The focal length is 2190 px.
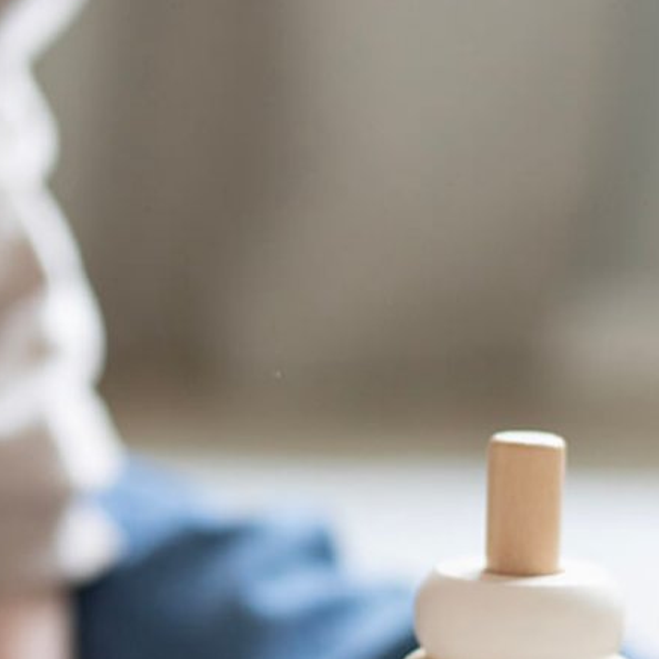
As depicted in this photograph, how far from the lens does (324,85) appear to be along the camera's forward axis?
173 cm

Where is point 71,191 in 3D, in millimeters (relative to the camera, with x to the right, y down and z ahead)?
(-211, -113, 1791)

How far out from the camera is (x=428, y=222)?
5.67ft

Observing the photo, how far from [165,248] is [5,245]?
0.86 meters

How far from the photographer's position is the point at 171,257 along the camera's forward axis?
5.85 ft

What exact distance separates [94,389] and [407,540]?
0.57 meters

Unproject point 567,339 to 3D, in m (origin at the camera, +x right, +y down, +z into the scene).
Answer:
(0.19, 0.01, 1.73)

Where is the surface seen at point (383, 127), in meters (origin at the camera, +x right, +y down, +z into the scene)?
(0.04, -0.16, 1.73)

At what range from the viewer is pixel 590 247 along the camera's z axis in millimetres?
1738

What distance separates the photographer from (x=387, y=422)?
5.46ft

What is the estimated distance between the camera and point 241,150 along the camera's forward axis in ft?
5.75

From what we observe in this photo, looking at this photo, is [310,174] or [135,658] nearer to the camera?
[135,658]

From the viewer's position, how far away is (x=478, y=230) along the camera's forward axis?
1.73m

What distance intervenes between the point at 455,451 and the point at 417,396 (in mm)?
183

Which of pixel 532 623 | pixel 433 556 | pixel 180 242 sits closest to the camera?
pixel 532 623

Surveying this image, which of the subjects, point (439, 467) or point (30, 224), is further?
point (439, 467)

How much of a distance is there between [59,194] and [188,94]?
0.45ft

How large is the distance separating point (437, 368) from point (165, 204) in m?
0.26

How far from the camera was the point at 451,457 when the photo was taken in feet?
5.03

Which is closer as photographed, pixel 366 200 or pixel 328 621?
pixel 328 621

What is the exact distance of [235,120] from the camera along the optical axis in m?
1.75

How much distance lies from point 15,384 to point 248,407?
80cm

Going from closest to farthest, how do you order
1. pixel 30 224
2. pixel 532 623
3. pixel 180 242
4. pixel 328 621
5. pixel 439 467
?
pixel 532 623 → pixel 328 621 → pixel 30 224 → pixel 439 467 → pixel 180 242
